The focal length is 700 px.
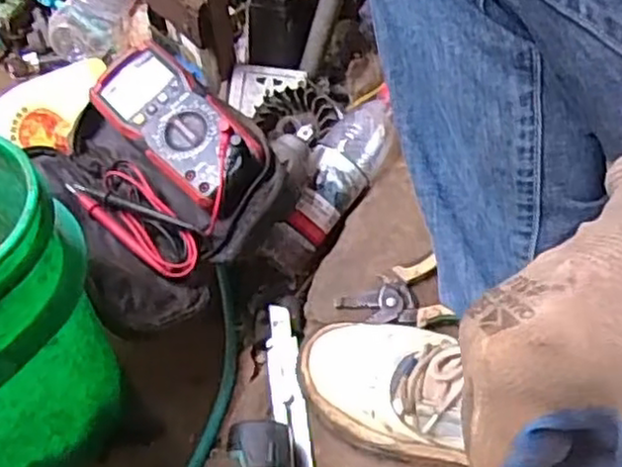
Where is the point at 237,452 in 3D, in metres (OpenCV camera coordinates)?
(-0.056, 0.168, 0.538)

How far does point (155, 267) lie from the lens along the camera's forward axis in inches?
24.92

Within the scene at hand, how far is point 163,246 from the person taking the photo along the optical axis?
0.669m

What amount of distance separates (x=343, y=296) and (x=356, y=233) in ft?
0.243

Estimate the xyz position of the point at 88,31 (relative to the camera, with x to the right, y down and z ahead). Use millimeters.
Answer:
(-265, -241, 830)

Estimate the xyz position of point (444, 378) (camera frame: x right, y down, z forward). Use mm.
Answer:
(96, 104, 506)

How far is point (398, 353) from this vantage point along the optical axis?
1.869 ft

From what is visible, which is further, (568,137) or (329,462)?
(329,462)

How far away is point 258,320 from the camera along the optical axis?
0.696m

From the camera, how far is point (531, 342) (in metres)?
0.213

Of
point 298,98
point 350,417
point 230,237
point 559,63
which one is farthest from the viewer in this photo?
point 298,98

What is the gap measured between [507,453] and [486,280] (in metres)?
0.226

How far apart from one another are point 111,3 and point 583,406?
0.787 m

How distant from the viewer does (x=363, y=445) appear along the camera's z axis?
575 millimetres

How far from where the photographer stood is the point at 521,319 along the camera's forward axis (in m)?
0.220

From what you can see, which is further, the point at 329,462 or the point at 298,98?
the point at 298,98

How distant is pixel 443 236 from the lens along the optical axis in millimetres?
433

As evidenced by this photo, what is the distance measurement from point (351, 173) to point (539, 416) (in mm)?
504

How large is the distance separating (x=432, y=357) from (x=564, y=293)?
32.4 cm

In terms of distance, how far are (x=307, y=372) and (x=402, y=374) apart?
0.268 feet

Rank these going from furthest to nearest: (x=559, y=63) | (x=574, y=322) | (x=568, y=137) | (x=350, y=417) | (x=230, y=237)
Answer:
(x=230, y=237), (x=350, y=417), (x=568, y=137), (x=559, y=63), (x=574, y=322)

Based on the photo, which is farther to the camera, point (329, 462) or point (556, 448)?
point (329, 462)

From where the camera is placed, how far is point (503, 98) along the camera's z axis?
360 mm
